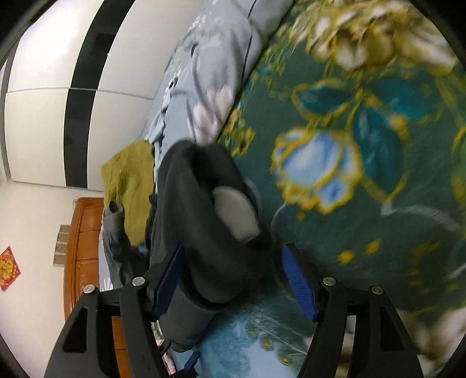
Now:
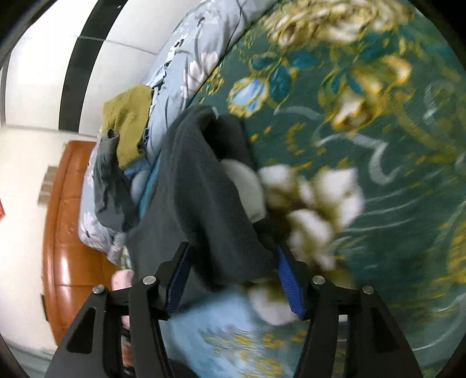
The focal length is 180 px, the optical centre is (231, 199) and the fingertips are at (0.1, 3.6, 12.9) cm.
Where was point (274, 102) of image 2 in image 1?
[378, 189]
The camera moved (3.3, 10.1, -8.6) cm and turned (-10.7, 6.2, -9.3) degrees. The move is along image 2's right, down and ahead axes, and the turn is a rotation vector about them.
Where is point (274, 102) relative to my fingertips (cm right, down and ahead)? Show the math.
Same point in image 1: (378, 189)
Lens distortion: too large to triangulate
Depth ≈ 17.6 cm
Right of the camera ≈ 4.8 cm
Down from the camera ≈ -10.9 cm
Offset = (right, down, depth) − fingertips = (4.8, -10.9, 17.6) − (0.1, 3.6, 12.9) = (4.7, -14.5, 4.7) cm
If I closed now, would that point be between the fingertips? no
